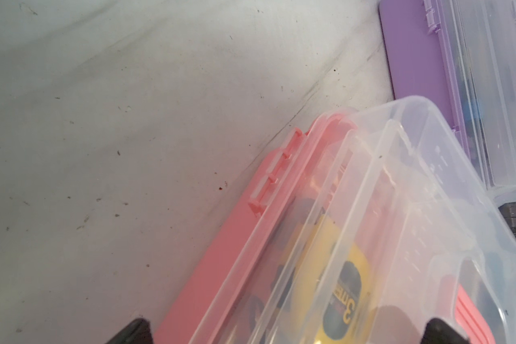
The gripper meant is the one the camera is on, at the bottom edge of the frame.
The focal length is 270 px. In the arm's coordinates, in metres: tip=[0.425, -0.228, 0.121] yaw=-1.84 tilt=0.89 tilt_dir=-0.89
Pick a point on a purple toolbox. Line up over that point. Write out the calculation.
Purple toolbox: pixel (496, 66)
Spot straight below the gripper: (201, 292)
Offset right in the image ≈ 0.259 m
Offset up in the image ≈ 0.196 m
Image right, in the arm's axes = (cos(yaw), sin(yaw)) = (cos(-1.84), sin(-1.84)) = (-0.266, -0.964)
Image up, in the arm's axes = (-sin(yaw), cos(yaw)) = (0.964, -0.266)
Move = offset right · image right + offset up · image up = 0.259 · (-0.266, -0.964) + 0.196 · (0.964, -0.266) = (0.120, -0.302) m
Goal = tip + move = (0.425, -0.228) + (0.120, -0.302) = (0.545, -0.530) m
Distance to move = √(0.120² + (-0.302)²) = 0.325 m
Lined up before moving (within 0.02 m)? 0.325 ≥ 0.02, so no
